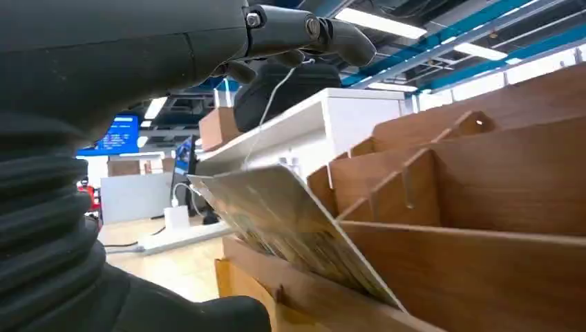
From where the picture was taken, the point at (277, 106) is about 67.5 cm away.
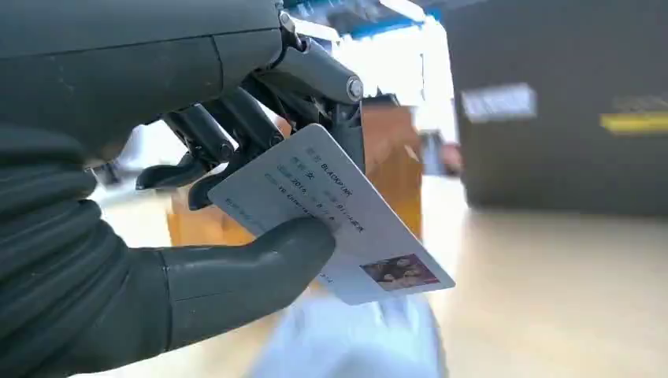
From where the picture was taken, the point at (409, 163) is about 31.2 cm away.
